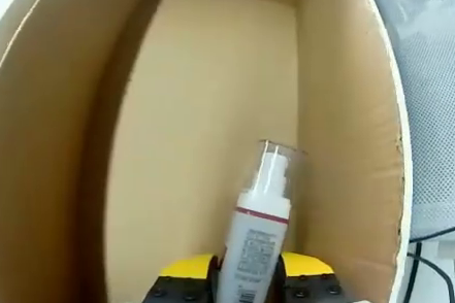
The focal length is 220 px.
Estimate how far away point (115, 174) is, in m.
0.121
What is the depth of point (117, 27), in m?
0.122
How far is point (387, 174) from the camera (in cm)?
6.7
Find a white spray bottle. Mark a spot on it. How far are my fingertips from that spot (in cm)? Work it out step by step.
Where the fingertips would meet: at (242, 242), depth ≈ 12.4 cm
White spray bottle: at (252, 255), depth ≈ 9.4 cm
Forward = object depth − fingertip depth = 9.4 − 12.4 = -3.0 cm
Right of the fingertips ≈ 0.5 cm
Down from the fingertips ≈ -0.6 cm
Distance = √(forward² + right² + down²) = √((-3.0)² + 0.5² + (-0.6)²) = 3.1 cm
